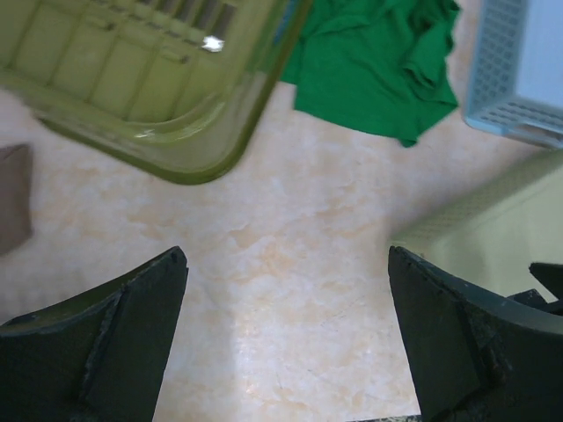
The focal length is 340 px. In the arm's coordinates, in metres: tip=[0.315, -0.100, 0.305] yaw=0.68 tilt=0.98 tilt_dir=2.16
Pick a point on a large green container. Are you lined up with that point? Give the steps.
Large green container: at (159, 83)
Where the gripper would land, going straight down: (259, 250)
Error right in the picture ≈ -0.089 m
Error up in the picture ≈ 0.136 m
Picture right, in the arm's axes = (cos(yaw), sin(yaw)) = (cos(0.68), sin(0.68)) = (0.778, 0.629)
Picture up, in the arm's axes = (-sin(yaw), cos(yaw)) = (-0.629, 0.778)
Move = error right × picture right + error up × picture up = -0.089 × (0.778, 0.629) + 0.136 × (-0.629, 0.778) = (-0.155, 0.050) m
Goal = tip + move = (0.315, -0.100) + (-0.155, 0.050) = (0.160, -0.050) m
Distance to move = √((-0.155)² + 0.050²) = 0.163 m
Lined up (within 0.02 m)? 0.163 ≥ 0.02, so no
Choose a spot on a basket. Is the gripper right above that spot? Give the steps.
Basket: at (515, 98)
Where the gripper would land, going straight down: (259, 250)
Error right in the picture ≈ 0.297 m
Error up in the picture ≈ 0.178 m
Picture right, in the arm's axes = (cos(yaw), sin(yaw)) = (cos(0.68), sin(0.68)) = (0.778, 0.629)
Picture up, in the arm's axes = (-sin(yaw), cos(yaw)) = (-0.629, 0.778)
Move = error right × picture right + error up × picture up = 0.297 × (0.778, 0.629) + 0.178 × (-0.629, 0.778) = (0.119, 0.325) m
Goal = tip + move = (0.315, -0.100) + (0.119, 0.325) = (0.434, 0.225) m
Distance to move = √(0.119² + 0.325²) = 0.346 m
Lined up (within 0.02 m)? 0.346 ≥ 0.02, so no
